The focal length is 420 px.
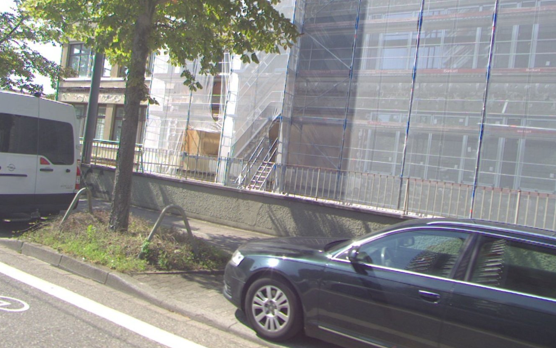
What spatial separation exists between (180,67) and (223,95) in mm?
12231

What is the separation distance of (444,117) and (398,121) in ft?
6.81

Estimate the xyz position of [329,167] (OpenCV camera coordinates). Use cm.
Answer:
(238, -31, 1924)

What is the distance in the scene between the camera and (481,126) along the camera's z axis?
14.5 m

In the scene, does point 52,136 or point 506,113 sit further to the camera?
point 506,113

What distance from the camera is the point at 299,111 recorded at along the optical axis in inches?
716

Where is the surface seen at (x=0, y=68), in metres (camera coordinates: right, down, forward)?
(-8.01, -2.94, 12.10)

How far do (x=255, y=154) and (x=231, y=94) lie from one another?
3.46 meters

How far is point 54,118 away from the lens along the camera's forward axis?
8336 mm

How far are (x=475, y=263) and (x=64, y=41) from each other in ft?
29.6

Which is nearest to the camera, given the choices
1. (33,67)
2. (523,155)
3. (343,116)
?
(33,67)

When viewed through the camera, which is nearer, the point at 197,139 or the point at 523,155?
the point at 523,155

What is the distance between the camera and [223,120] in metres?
19.2

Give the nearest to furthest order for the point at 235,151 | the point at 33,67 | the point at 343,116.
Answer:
1. the point at 33,67
2. the point at 343,116
3. the point at 235,151

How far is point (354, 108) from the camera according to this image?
61.4 ft

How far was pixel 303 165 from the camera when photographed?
59.1 ft

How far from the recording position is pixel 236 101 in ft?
62.6

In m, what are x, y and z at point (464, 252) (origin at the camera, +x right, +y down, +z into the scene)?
(1.59, 0.64, 3.50)

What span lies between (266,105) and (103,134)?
47.2ft

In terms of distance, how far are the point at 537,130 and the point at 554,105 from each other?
197 cm

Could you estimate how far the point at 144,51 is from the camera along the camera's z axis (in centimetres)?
683

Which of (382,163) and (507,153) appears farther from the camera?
(382,163)

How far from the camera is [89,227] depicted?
6868mm
